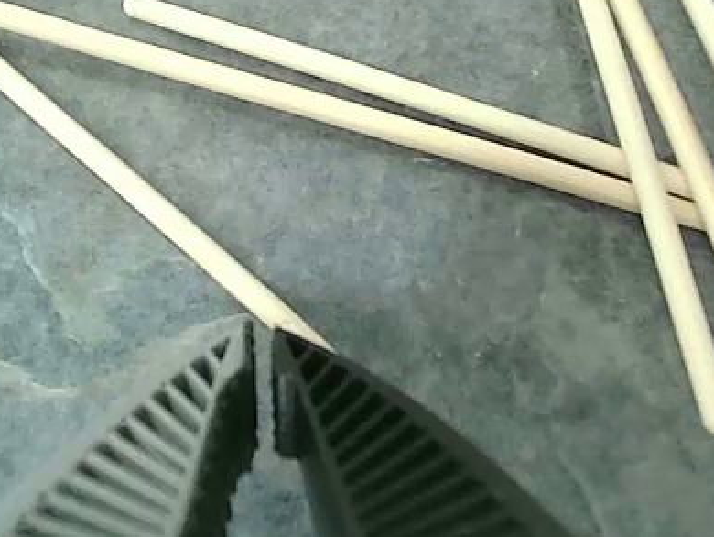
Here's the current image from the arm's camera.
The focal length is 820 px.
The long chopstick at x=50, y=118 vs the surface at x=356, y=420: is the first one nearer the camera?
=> no
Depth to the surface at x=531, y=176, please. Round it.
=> 17 centimeters
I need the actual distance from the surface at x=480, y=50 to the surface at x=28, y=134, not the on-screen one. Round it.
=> 10 centimeters
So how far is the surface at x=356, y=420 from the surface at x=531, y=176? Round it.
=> 8 centimeters
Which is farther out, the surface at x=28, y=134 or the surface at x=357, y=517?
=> the surface at x=28, y=134
